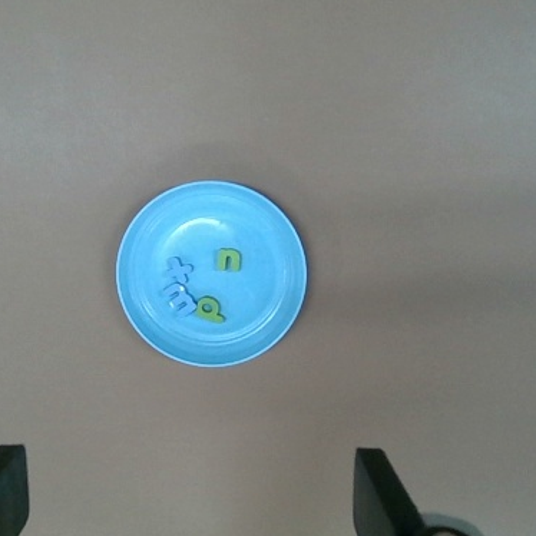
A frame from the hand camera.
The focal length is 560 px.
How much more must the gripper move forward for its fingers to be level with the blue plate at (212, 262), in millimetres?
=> about 440 mm
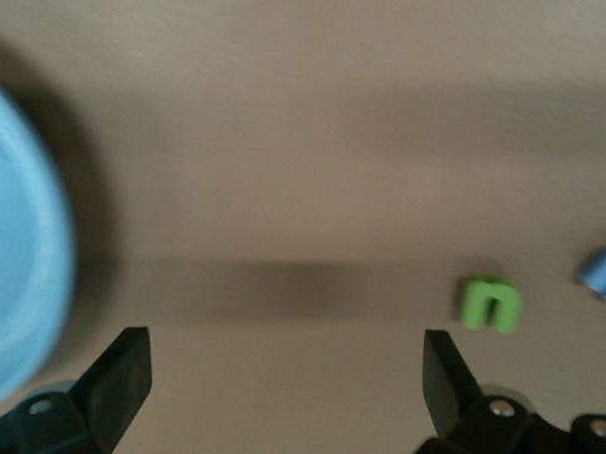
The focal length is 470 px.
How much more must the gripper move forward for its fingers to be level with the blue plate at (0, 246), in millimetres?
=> about 59 mm
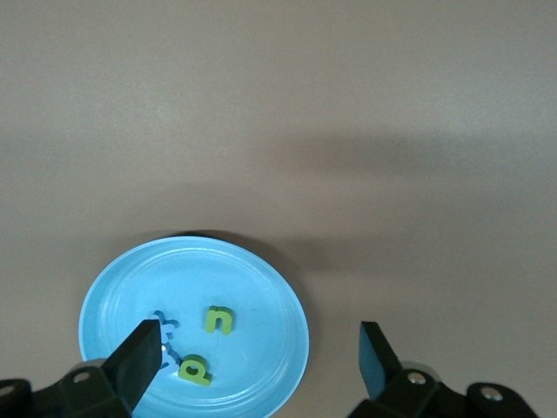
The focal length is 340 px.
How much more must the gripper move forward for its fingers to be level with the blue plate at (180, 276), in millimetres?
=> about 135 mm
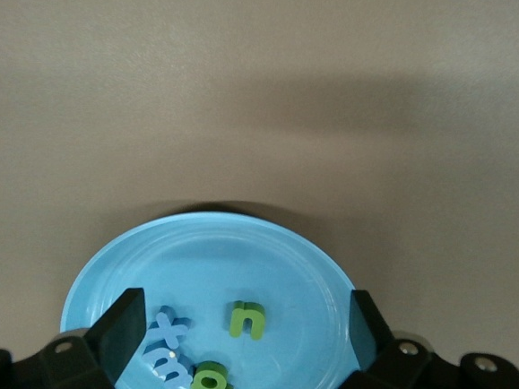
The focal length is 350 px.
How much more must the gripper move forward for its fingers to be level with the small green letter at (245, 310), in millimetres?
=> about 64 mm
